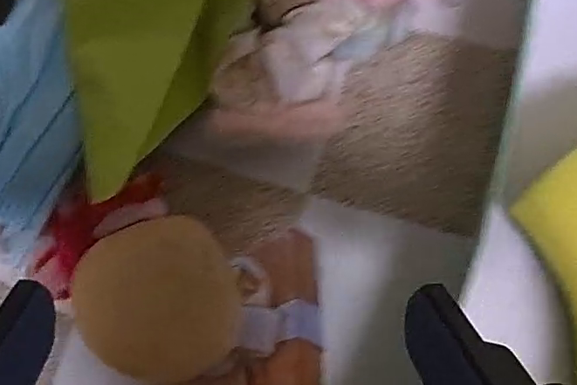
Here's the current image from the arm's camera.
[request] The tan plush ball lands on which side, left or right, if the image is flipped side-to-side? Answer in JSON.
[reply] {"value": "right"}
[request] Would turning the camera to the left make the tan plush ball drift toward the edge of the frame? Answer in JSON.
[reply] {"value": "no"}
